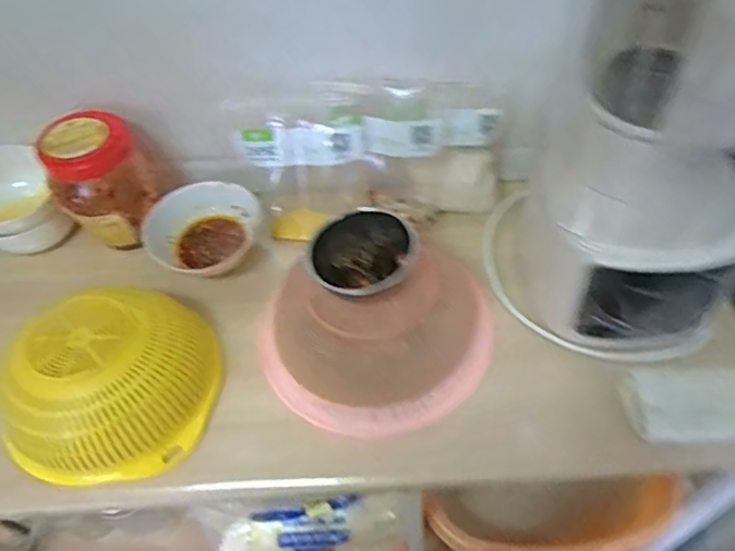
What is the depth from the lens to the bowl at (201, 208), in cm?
74.2
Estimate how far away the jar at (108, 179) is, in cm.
71.5
